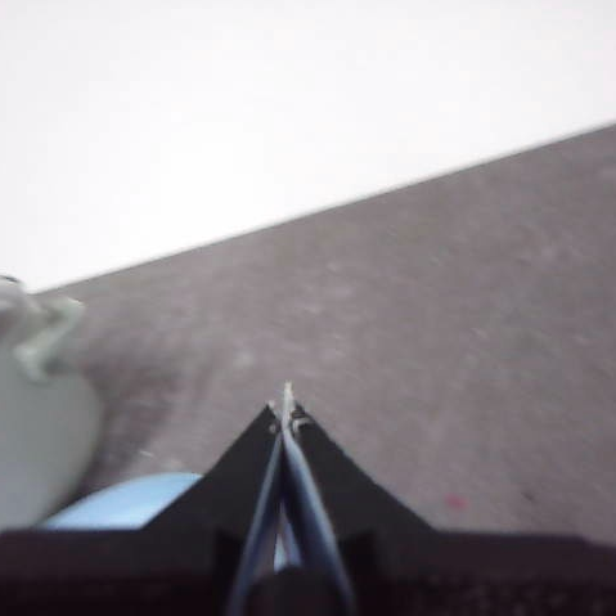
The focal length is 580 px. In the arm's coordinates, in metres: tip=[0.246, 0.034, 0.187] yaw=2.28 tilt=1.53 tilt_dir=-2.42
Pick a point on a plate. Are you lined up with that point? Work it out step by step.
Plate: pixel (126, 502)
Spot straight below the gripper: below the image
Gap right in the image ~ -0.151 m
Gap up in the image ~ 0.181 m
Image right, in the arm's axes = (cos(yaw), sin(yaw)) = (cos(2.28), sin(2.28)) = (-0.651, 0.759)
Image up, in the arm's axes = (-sin(yaw), cos(yaw)) = (-0.759, -0.651)
Move = gap right * image right + gap up * image up = -0.151 * (-0.651, 0.759) + 0.181 * (-0.759, -0.651) = (-0.039, -0.232) m
New position = tip + move = (0.246, 0.034) + (-0.039, -0.232) = (0.207, -0.198) m
Distance to move = sqrt((-0.039)**2 + (-0.232)**2) = 0.235 m
Lined up (within 0.02 m)? 0.235 >= 0.02, so no
